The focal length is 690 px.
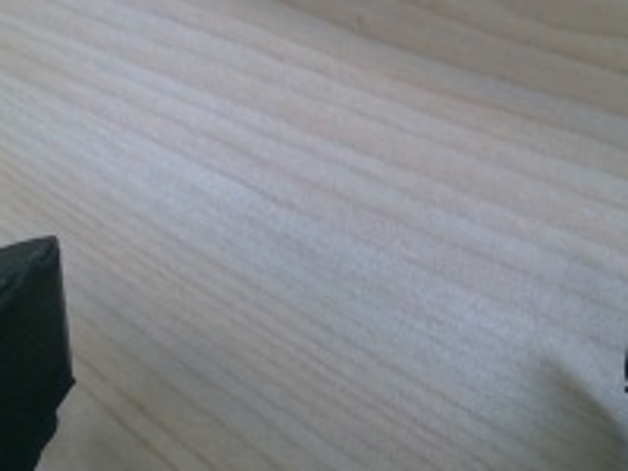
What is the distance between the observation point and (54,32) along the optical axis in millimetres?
144

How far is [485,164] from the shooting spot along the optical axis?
0.427 ft

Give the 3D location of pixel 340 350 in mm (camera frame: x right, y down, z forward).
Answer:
(4, 19, 112)

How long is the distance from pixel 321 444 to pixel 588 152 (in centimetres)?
7.5

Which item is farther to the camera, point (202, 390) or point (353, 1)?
point (353, 1)

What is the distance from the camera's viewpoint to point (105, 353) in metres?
0.11

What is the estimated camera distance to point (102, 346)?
4.41 inches

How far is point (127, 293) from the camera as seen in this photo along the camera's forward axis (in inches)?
4.58

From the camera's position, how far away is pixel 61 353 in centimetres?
8.5

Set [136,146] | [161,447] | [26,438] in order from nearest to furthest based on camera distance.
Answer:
[26,438] < [161,447] < [136,146]

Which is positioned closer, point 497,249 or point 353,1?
point 497,249

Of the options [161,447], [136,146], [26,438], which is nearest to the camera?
[26,438]

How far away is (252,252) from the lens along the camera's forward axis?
0.12m

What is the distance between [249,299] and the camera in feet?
0.38

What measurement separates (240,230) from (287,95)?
0.105ft

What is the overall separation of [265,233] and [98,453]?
4.5 centimetres

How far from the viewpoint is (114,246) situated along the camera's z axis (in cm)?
12.1

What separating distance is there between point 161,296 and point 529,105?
8.1cm

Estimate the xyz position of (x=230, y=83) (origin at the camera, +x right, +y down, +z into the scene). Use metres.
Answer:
(-0.017, -0.031, 0.139)

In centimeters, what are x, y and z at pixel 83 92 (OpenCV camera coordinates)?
(-4.7, -2.9, 13.7)

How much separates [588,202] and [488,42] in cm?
4.2

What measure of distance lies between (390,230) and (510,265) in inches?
0.84
